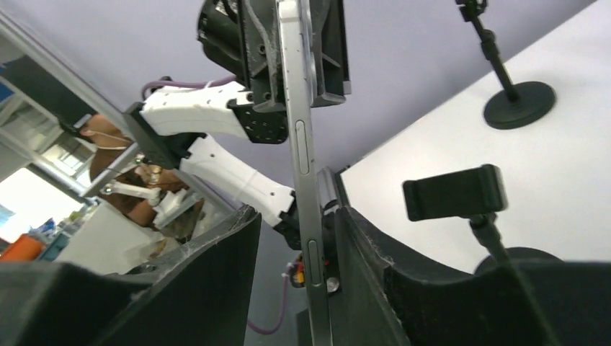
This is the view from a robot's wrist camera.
| estimated width of the black phone | 0.035 m |
| the black phone len | 0.076 m |
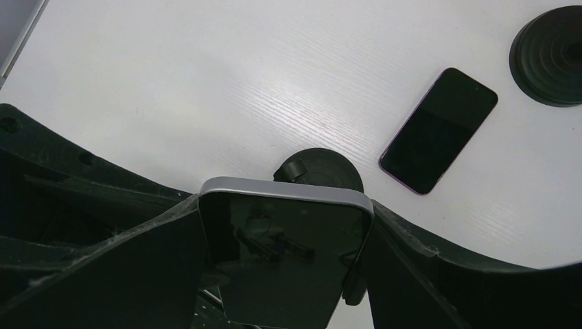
| estimated width of the phone at column 454, row 110 | 0.070 m |
| the phone at column 454, row 110 len | 0.147 m |
